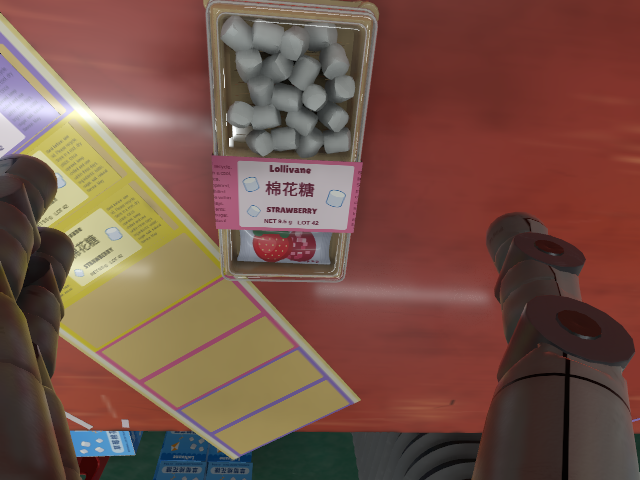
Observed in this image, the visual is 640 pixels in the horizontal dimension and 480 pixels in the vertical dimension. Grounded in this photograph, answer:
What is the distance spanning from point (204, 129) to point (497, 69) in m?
0.138

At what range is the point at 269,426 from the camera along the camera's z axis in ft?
0.995

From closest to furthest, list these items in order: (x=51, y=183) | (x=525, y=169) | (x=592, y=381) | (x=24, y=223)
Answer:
(x=592, y=381), (x=24, y=223), (x=51, y=183), (x=525, y=169)

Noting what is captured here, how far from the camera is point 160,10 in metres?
0.163

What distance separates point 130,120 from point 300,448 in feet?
5.391

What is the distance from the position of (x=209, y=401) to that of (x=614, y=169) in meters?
0.288

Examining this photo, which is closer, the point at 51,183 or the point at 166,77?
the point at 51,183

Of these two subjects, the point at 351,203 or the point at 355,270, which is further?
the point at 355,270

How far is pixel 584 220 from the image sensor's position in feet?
0.754

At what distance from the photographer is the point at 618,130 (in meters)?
0.203

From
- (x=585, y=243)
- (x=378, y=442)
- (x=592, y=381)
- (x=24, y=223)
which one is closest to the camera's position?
(x=592, y=381)

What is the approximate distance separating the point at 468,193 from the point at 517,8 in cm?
8.6

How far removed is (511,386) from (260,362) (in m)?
0.217

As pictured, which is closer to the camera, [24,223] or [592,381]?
[592,381]

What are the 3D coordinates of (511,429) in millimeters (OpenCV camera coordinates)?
(30, 29, 62)

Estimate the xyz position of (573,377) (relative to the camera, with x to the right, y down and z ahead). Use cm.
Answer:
(4.3, 2.3, 6.8)

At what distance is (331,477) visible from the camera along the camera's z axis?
169.8 cm

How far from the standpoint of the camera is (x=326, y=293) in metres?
0.243

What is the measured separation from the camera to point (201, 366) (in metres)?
0.266

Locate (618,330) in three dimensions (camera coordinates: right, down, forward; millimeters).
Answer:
(60, 18, 81)

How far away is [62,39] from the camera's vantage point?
6.52 inches

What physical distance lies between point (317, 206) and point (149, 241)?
4.06 inches

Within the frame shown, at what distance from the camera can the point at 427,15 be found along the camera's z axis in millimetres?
171
